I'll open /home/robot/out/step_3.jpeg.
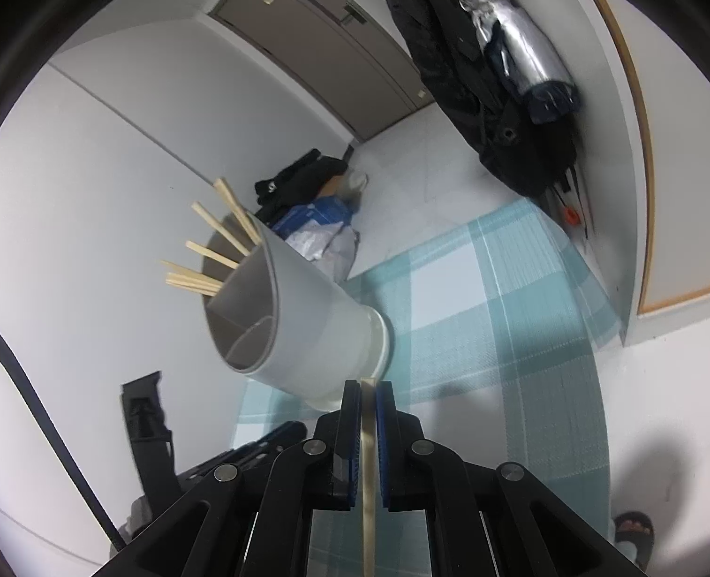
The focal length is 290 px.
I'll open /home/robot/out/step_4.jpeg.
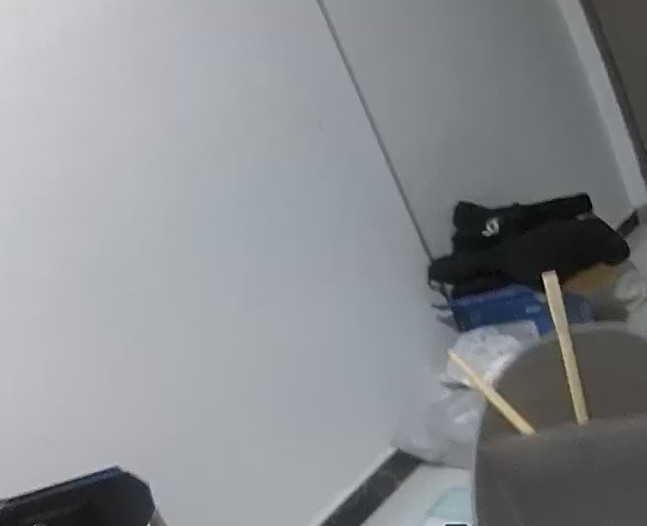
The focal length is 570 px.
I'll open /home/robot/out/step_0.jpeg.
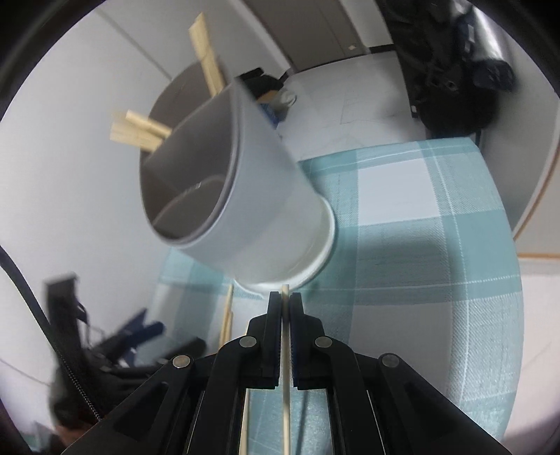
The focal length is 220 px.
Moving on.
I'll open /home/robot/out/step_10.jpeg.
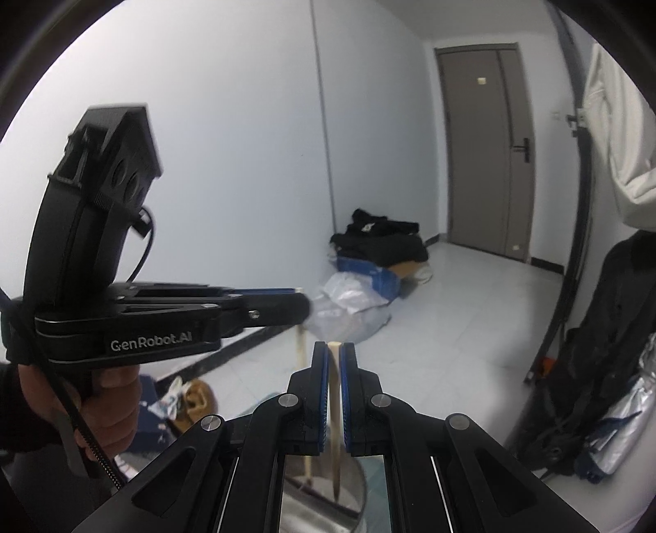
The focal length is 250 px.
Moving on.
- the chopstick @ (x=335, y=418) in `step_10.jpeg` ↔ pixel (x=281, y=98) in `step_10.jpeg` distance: 1.234m
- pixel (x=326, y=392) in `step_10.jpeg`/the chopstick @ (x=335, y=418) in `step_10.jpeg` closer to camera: Pixel (x=326, y=392) in `step_10.jpeg`
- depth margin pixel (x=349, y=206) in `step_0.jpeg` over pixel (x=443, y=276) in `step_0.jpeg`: 0.072m
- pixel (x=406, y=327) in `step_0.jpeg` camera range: 0.119m
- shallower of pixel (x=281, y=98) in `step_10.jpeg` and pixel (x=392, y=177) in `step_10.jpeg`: Pixel (x=281, y=98) in `step_10.jpeg`
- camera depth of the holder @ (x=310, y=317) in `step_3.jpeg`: 0.205m
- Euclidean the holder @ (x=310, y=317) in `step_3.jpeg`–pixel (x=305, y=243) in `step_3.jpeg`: 1.164m
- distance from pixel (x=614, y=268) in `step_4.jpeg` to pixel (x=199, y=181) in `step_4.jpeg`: 1.122m
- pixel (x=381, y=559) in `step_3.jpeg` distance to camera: 0.137m
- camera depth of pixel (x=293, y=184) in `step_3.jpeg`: 1.282m
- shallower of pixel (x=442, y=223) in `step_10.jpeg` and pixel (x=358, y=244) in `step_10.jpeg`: Pixel (x=358, y=244) in `step_10.jpeg`
